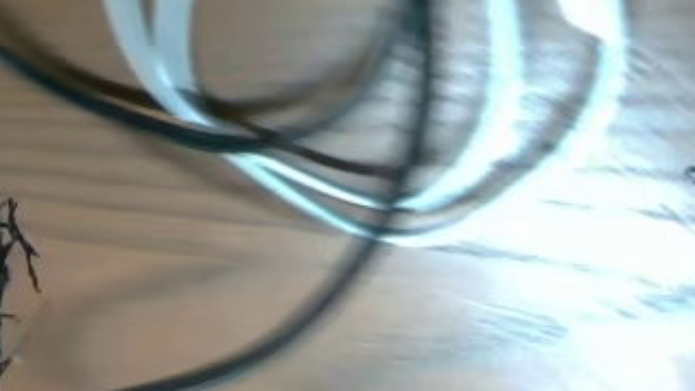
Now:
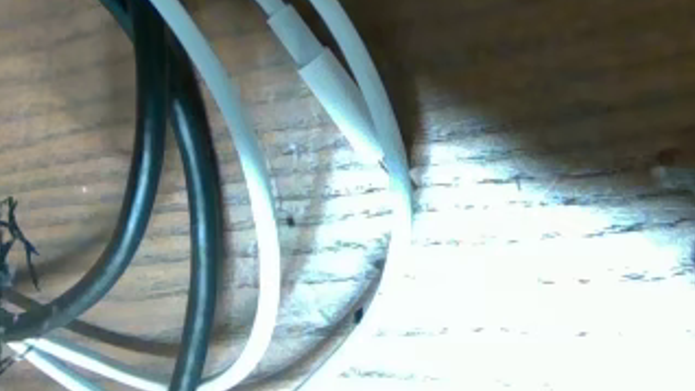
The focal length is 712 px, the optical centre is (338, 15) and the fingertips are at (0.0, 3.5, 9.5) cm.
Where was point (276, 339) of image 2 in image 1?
[470, 169]
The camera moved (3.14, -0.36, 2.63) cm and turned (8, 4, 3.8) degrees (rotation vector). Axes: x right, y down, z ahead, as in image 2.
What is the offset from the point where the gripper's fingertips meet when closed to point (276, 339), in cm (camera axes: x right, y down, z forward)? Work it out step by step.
In image 1: (470, 169)
Lens distortion: small
Without the rotation = (470, 169) rotated by (-8, -4, -3.8) degrees = (437, 267)
Disparity in x = 437 − 276 = 161 px
Pixels from centre = 437 − 338 = 99 px
Depth = (focal length × move right − pixels from centre × move ahead) / disparity = (712 × 3.14 − 99 × 2.63) / 161 = (2235.68 − 260.37) / 161 = 1975.31 / 161 = 12.3 cm
Right of the camera = (x − centre x) × depth / focal length = (276 − 338) × 12.3 / 712 = -1.1 cm
Down from the camera = (y − centre y) × depth / focal length = (339 − 15) × 12.3 / 712 = 5.6 cm
Offset = (right, down, depth) − fingertips = (-1.1, 5.6, 12.3) − (0.0, 3.5, 9.5) = (-1.1, 2.1, 2.8) cm
Between the fingers? no
